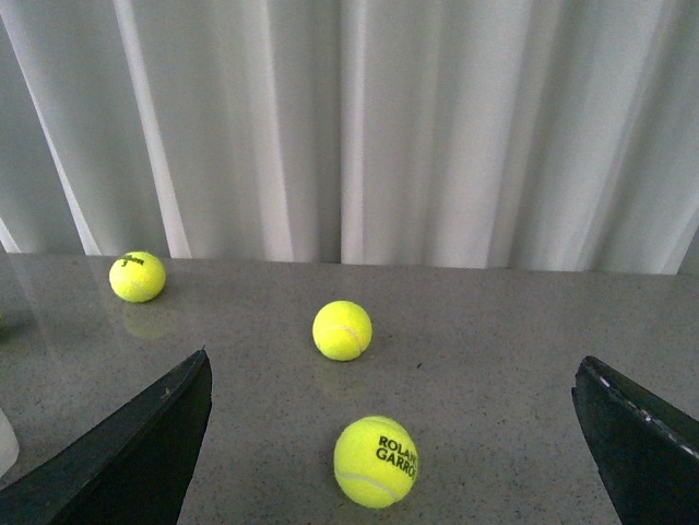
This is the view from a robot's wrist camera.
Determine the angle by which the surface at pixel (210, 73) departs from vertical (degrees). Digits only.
8
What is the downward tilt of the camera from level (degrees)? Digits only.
29
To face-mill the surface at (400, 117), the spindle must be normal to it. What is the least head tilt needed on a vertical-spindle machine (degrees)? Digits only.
88
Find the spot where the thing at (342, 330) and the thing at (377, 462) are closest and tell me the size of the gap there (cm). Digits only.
12.1
